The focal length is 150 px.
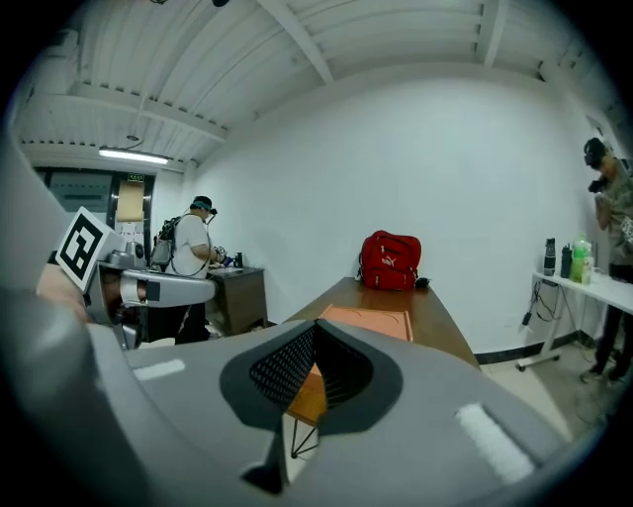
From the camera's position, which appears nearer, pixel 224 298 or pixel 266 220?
pixel 224 298

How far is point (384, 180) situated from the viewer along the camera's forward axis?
3.081ft

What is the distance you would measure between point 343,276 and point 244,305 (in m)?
0.956

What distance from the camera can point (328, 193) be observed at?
3.710ft

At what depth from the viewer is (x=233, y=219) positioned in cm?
169.6

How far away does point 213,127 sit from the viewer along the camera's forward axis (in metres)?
1.543

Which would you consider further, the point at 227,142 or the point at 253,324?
the point at 227,142

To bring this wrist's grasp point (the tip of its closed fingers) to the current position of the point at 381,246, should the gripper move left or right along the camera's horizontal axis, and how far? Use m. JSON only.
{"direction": "right", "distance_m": 0.374}

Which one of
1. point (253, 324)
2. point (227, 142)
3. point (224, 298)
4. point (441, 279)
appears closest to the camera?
point (441, 279)

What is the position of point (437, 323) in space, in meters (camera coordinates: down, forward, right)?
(0.241, 0.385, 0.395)

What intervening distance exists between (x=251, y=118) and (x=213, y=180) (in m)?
1.101

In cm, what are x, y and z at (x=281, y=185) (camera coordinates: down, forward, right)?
(-61.1, 133.4, -34.2)

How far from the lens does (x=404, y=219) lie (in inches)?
35.56

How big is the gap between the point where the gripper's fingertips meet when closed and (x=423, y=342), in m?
0.416

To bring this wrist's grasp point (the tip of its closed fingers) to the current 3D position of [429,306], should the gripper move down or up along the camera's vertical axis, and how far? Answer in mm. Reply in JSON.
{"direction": "down", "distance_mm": 181}

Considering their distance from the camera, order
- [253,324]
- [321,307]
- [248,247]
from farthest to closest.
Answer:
[248,247] → [253,324] → [321,307]

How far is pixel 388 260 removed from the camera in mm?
790

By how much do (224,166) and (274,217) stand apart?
4.457 ft

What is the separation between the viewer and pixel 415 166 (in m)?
0.830

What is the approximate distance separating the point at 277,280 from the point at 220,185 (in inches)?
65.06

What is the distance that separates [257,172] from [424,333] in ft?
6.052

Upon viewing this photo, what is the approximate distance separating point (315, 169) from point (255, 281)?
3.868ft

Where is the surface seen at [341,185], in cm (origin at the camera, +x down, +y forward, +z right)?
(-49.1, 107.9, 18.4)

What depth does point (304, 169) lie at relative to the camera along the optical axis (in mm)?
1215

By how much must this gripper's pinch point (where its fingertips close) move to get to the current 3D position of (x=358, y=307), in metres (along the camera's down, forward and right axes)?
(0.189, 0.489, 0.180)

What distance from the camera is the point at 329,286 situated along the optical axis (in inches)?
46.22
